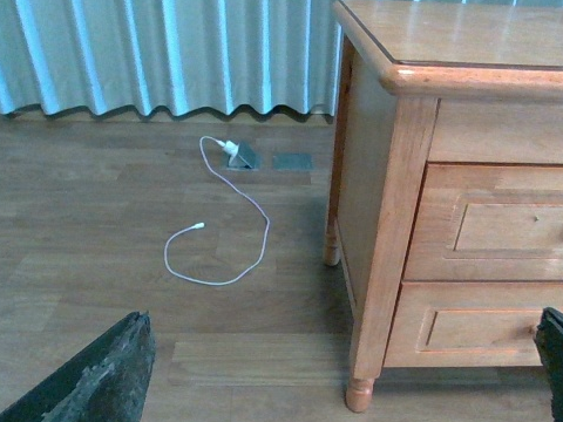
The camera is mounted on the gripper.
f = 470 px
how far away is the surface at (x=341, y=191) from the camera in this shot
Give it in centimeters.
85.5 cm.
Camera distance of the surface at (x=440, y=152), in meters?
0.447 m.
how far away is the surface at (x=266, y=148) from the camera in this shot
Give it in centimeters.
156.4 cm.
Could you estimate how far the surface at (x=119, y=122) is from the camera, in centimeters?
176.1 cm.
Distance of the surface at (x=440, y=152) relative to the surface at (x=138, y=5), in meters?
1.375 m.
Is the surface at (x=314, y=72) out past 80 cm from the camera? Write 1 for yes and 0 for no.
1
